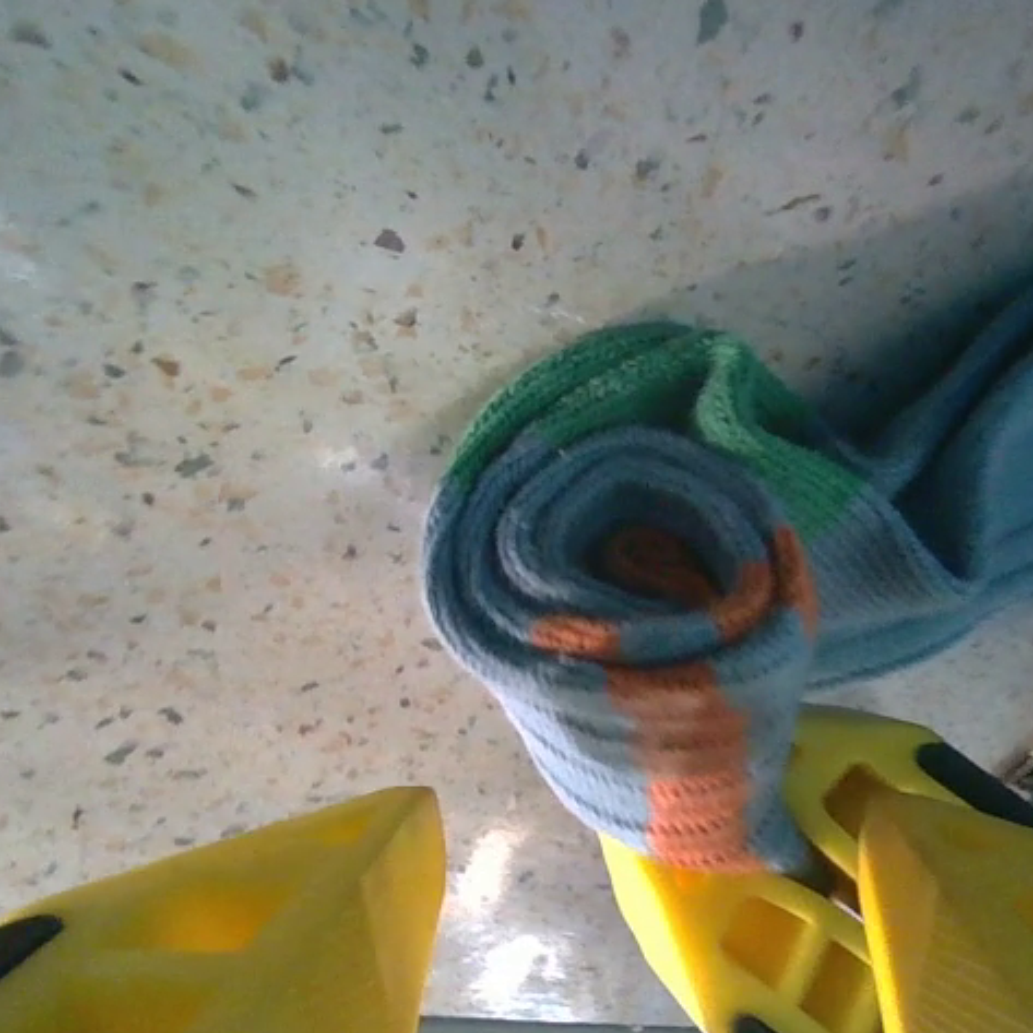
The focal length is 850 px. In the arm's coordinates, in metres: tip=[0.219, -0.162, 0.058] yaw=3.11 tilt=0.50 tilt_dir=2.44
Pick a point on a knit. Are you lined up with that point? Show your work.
Knit: at (665, 555)
Spot straight below the gripper: (624, 780)
Error right in the picture ~ 0.012 m
Error up in the picture ~ 0.016 m
Picture right, in the arm's axes = (cos(yaw), sin(yaw)) = (cos(3.11), sin(3.11)) = (-1.000, 0.032)
Picture up, in the arm's axes = (-sin(yaw), cos(yaw)) = (-0.032, -1.000)
Move = error right * picture right + error up * picture up = 0.012 * (-1.000, 0.032) + 0.016 * (-0.032, -1.000) = (-0.013, -0.016) m
Goal = tip + move = (0.219, -0.162) + (-0.013, -0.016) = (0.206, -0.178) m
Length of the move = sqrt((-0.013)**2 + (-0.016)**2) = 0.021 m
Lined up (within 0.02 m)? 0.021 >= 0.02, so no
